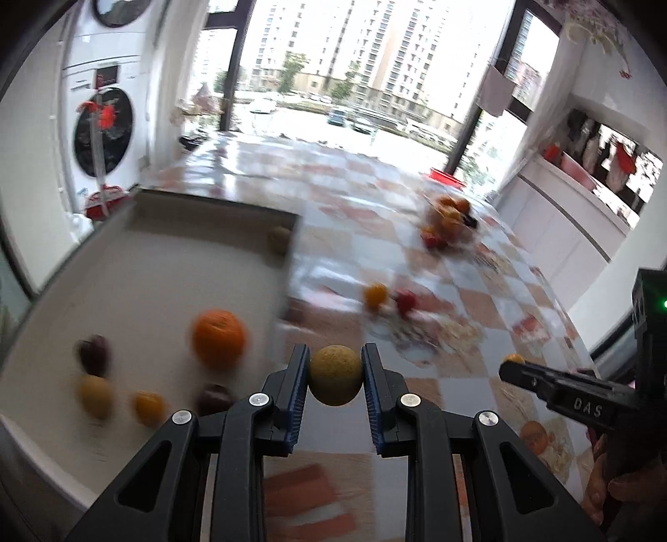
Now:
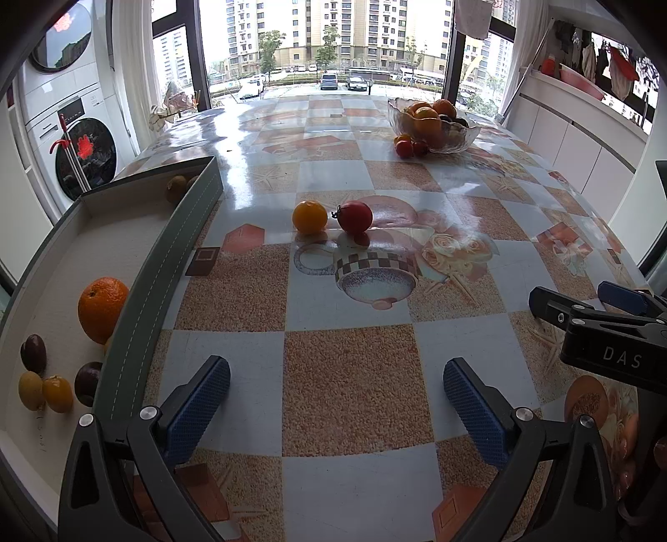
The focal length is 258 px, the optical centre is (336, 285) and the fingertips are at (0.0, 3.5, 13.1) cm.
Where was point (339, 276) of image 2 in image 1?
[395, 342]
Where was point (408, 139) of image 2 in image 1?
[434, 233]
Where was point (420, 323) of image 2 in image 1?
[441, 378]
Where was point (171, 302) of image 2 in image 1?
[275, 340]
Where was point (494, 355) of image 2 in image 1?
[479, 402]
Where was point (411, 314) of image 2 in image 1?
[437, 372]
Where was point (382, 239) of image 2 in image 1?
[418, 319]
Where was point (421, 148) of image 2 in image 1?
[443, 243]
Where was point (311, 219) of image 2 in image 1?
[378, 298]
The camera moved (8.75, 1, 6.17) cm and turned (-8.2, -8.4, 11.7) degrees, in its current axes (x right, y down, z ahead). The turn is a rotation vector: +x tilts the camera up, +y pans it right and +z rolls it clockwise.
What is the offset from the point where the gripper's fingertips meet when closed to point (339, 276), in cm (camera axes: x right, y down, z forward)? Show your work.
Same point in image 1: (395, 342)
Lens distortion: small
Corrected for the turn = (395, 342) rotated by (8.2, 8.4, -11.7) degrees = (442, 289)
Parallax in x = 442 - 339 = 103 px
Pixels from centre = 442 - 336 = 106 px
Depth = (focal length * move right - pixels from centre * move ahead) / parallax = (258 * 8.75 - 106 * 6.17) / 103 = (2257.5 - 654.02) / 103 = 1603.48 / 103 = 15.6 cm
Right of the camera = (x - centre x) * depth / focal length = (339 - 336) * 15.6 / 258 = 0.2 cm
Down from the camera = (y - centre y) * depth / focal length = (276 - 285) * 15.6 / 258 = -0.5 cm
Offset = (right, down, depth) - fingertips = (0.2, -0.5, 15.6) - (0.0, 3.5, 13.1) = (0.2, -4.0, 2.5) cm
Is that point where the fingertips would close? no
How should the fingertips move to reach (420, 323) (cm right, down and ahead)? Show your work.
Same point in image 1: (441, 378)
Lens distortion: too large to triangulate
Depth ~ 13.1 cm
Right of the camera ~ 4.5 cm
Down from the camera ~ 2.0 cm
Offset = (right, down, depth) - fingertips = (4.5, 2.0, 13.1) - (0.0, 3.5, 13.1) = (4.5, -1.5, 0.0) cm
Is that point where the fingertips would close? maybe
